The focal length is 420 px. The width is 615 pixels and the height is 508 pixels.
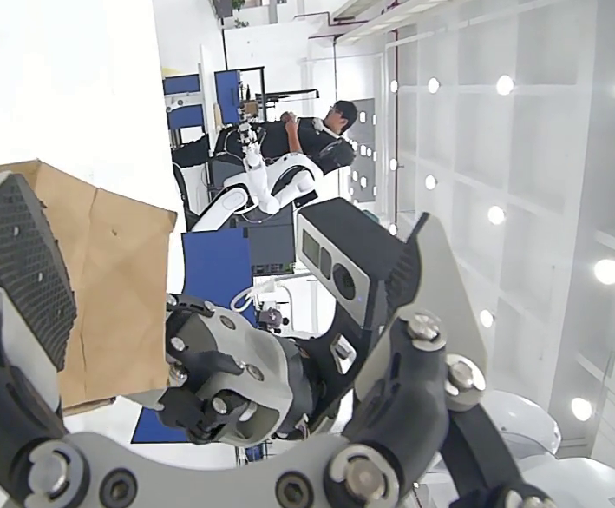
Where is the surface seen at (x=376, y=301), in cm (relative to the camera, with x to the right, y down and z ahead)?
(2.9, 2.0, 19.4)

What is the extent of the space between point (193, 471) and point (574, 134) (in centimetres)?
530.3

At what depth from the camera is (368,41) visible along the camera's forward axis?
6745mm

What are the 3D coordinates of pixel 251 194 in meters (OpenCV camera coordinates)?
(-0.345, -0.367, 2.605)

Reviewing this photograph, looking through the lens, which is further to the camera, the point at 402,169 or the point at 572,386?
the point at 402,169

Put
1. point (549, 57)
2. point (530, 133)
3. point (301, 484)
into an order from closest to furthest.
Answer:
point (301, 484), point (549, 57), point (530, 133)

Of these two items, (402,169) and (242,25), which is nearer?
(242,25)

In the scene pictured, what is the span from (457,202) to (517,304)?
4.979 feet

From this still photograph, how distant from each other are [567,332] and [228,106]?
4235 mm

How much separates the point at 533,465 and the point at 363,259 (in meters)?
0.52

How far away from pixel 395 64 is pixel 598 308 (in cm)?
436.1

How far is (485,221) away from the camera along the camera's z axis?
230.71 inches

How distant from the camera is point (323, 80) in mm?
6571

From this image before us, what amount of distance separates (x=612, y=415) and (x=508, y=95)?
3.47m

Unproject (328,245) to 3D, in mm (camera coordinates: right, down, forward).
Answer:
(10, -4, 213)

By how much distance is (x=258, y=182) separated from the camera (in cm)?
253.1

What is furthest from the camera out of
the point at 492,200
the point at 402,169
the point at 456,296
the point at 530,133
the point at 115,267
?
the point at 402,169

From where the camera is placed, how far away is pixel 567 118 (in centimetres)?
453.9

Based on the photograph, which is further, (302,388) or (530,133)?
(530,133)

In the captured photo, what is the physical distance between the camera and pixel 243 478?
2.59 inches

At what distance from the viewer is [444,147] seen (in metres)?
6.32

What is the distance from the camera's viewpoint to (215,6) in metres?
5.88

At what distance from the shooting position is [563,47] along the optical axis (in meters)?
4.40
